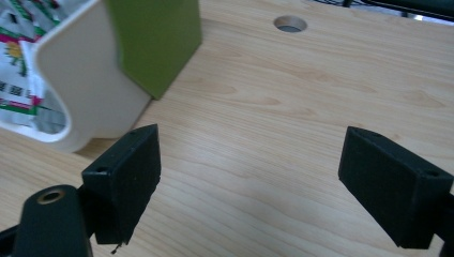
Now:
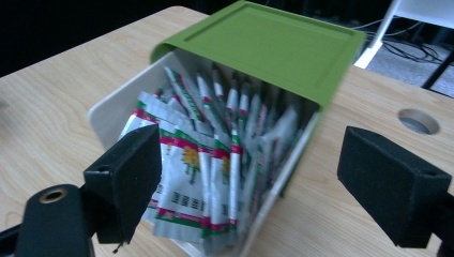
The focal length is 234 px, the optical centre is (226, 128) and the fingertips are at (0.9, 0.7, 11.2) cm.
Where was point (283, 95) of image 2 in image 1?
out of view
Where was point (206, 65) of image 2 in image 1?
out of view
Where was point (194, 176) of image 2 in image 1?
[25, 69]
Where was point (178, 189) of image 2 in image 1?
[2, 78]
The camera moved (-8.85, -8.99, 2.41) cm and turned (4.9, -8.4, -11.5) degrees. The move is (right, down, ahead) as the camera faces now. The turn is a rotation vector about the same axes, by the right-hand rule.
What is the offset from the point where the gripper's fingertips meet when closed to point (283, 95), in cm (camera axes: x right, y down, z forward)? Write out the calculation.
Match in image 1: out of view, so can't triangulate
Estimated depth ≈ 18.5 cm
Right of the camera = (x - centre x) × depth / focal length = (283 - 226) × 18.5 / 234 = 4.5 cm
Down from the camera = (y - centre y) × depth / focal length = (95 - 128) × 18.5 / 234 = -2.6 cm
Offset = (right, down, depth) - fingertips = (4.5, -2.6, 18.5) - (0.9, 0.7, 11.2) = (3.6, -3.3, 7.3) cm
Between the fingers? no
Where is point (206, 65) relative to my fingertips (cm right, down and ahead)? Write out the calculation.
Match in image 1: out of view, so can't triangulate
Estimated depth ≈ 23.1 cm
Right of the camera = (x - centre x) × depth / focal length = (206 - 226) × 23.1 / 234 = -2.0 cm
Down from the camera = (y - centre y) × depth / focal length = (65 - 128) × 23.1 / 234 = -6.2 cm
Offset = (right, down, depth) - fingertips = (-2.0, -6.2, 23.1) - (0.9, 0.7, 11.2) = (-2.9, -6.9, 11.9) cm
Between the fingers? no
